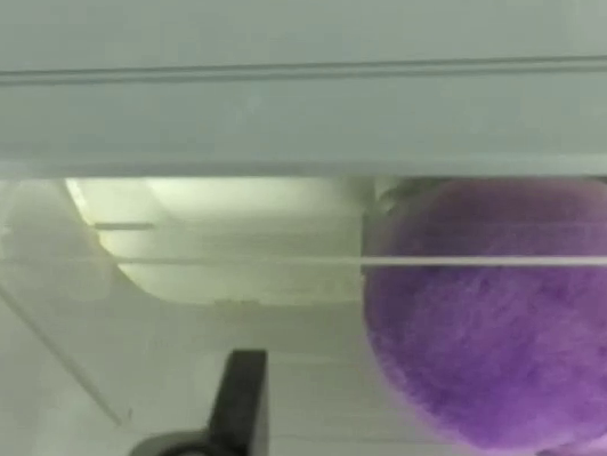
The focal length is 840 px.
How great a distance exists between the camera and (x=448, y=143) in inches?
5.61

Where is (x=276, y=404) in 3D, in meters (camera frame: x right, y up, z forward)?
(-0.009, -0.058, 0.275)

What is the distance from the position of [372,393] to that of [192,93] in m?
0.146

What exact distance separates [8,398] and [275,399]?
8.5cm

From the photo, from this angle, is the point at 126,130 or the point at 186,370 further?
the point at 186,370

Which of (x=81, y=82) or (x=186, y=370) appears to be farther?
(x=186, y=370)

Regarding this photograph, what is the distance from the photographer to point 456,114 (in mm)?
146

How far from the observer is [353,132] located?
0.147m

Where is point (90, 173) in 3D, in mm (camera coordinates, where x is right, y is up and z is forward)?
(-39, 10, 156)

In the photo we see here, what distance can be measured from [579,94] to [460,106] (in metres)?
0.020

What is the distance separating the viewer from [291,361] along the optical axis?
28.1 centimetres

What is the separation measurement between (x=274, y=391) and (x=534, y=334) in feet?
0.408

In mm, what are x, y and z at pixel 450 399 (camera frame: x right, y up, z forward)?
(32, -37, 180)

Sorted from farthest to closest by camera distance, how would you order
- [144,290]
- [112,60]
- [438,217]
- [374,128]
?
1. [144,290]
2. [438,217]
3. [112,60]
4. [374,128]

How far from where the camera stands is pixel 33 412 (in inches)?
11.05

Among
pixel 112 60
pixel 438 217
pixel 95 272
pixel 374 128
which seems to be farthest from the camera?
pixel 95 272

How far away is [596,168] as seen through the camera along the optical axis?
0.138 metres

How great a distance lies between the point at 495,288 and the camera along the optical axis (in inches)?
6.90

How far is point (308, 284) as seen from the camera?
27.0cm

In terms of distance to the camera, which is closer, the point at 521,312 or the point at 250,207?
the point at 521,312

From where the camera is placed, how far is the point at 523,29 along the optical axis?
15.6 centimetres

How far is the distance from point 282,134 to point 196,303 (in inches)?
5.60

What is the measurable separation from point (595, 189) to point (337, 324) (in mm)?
120
